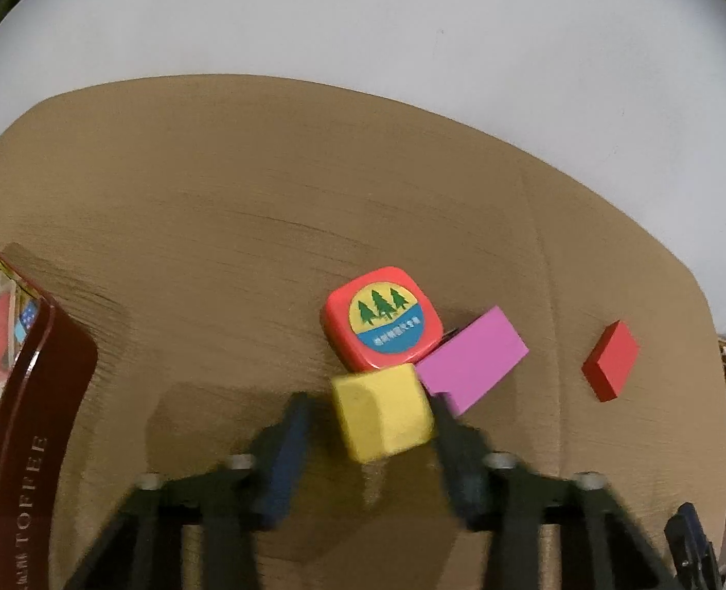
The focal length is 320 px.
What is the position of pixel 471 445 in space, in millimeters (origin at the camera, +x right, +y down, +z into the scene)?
(32, 45, 83)

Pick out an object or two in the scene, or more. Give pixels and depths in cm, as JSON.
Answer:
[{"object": "yellow cube", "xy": [381, 413], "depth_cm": 11.1}]

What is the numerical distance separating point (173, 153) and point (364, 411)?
233 mm

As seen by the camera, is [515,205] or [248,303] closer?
[248,303]

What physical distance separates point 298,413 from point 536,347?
152 mm

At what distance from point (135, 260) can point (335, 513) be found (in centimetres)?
17.5

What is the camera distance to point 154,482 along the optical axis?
63 mm

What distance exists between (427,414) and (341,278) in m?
0.092

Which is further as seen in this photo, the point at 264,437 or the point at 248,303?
the point at 248,303

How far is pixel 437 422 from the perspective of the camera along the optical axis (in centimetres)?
9.7

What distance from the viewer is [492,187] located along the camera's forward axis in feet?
0.792

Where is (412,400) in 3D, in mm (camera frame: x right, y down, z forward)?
(19, 40, 114)

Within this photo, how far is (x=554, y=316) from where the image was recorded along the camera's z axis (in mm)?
193

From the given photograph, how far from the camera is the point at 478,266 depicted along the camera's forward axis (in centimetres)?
19.8

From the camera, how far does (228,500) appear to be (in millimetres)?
61

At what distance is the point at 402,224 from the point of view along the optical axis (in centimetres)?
20.3

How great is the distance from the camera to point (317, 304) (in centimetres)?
16.5

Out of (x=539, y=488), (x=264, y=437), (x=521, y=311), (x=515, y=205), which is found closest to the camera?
(x=539, y=488)
